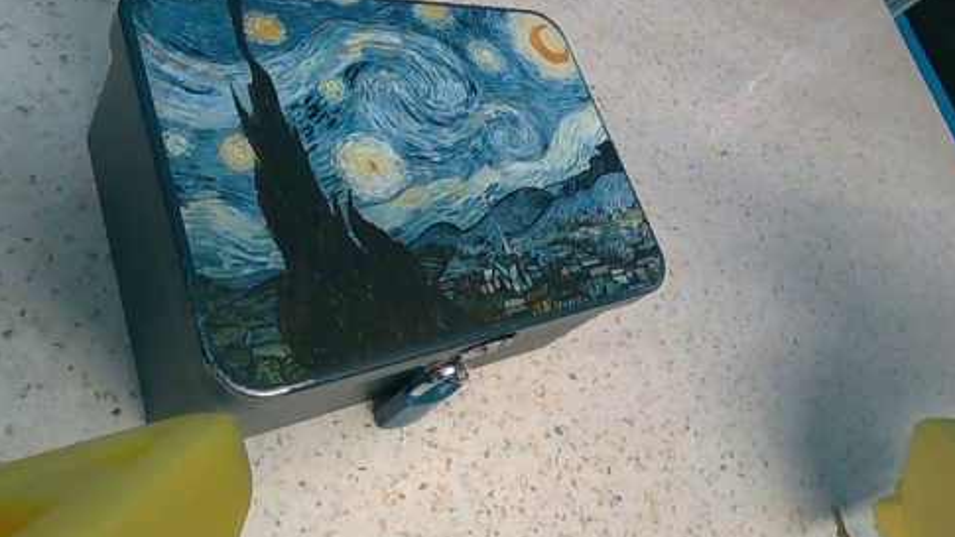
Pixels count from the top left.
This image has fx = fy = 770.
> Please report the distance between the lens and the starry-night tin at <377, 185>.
23.7 cm
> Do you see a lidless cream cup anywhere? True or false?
False
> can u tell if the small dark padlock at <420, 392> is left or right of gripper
Left
